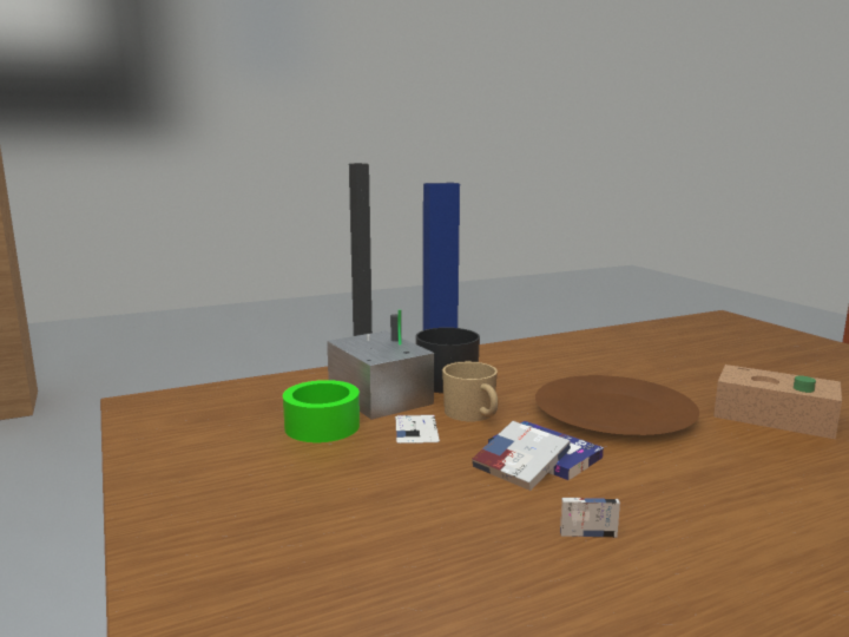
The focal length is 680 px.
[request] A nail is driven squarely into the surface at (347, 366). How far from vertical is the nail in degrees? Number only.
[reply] 90
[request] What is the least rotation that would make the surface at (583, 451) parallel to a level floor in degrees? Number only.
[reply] 1
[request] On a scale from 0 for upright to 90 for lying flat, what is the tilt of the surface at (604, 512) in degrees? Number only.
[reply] 0
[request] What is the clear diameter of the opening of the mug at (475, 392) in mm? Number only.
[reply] 70
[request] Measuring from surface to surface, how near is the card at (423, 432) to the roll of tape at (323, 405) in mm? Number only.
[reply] 49
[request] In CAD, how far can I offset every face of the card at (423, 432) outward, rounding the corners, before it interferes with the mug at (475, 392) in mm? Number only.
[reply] 18
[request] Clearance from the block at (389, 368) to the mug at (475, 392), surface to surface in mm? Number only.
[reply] 19
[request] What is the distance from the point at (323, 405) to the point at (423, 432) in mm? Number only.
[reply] 138
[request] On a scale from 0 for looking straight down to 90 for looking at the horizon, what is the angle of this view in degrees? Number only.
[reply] 75
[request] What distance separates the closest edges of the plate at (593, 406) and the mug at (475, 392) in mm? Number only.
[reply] 59
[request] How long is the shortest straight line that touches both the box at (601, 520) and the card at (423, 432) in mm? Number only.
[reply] 236
